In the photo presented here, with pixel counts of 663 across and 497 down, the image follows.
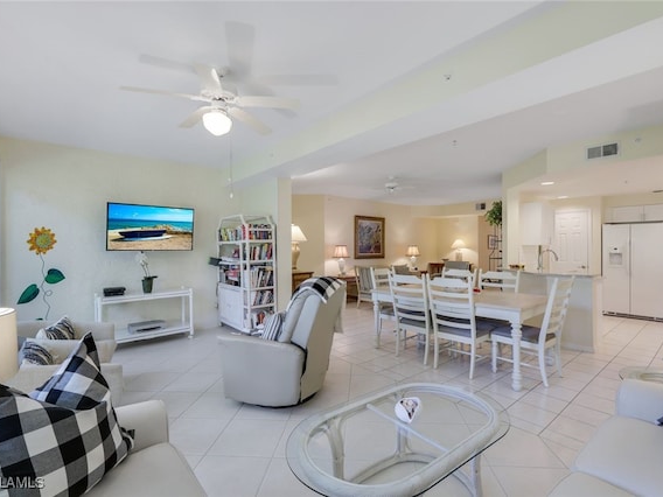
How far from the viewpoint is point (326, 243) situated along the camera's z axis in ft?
23.8

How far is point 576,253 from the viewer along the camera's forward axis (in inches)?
244

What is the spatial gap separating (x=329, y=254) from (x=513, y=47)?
5714 millimetres

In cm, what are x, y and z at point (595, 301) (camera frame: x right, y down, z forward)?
(308, 62, 379)

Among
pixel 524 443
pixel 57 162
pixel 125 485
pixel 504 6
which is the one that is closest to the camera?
pixel 125 485

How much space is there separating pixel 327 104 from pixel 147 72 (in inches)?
53.1

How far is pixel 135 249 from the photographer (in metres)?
4.24

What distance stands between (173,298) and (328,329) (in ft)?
10.3

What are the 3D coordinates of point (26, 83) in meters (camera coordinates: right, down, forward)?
(-2.26, -1.22, 2.48)

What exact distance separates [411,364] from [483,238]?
719 cm

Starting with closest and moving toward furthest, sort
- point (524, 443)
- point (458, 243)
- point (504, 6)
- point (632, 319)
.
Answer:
point (504, 6), point (524, 443), point (632, 319), point (458, 243)

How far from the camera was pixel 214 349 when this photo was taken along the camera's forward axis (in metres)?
4.03

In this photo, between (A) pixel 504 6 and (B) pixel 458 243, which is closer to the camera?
(A) pixel 504 6

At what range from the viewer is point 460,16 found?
1.73 metres

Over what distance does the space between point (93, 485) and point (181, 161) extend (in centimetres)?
433

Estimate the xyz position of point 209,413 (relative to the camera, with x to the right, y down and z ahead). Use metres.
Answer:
(-0.91, 1.24, 2.48)

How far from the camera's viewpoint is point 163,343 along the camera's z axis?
4326 mm

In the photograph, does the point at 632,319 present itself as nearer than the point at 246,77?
No

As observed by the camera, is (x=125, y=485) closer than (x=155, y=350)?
Yes

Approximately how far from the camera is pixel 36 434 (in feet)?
3.12

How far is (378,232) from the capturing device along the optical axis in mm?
8284

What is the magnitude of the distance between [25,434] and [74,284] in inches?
152

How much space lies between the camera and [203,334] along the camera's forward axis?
4733 millimetres
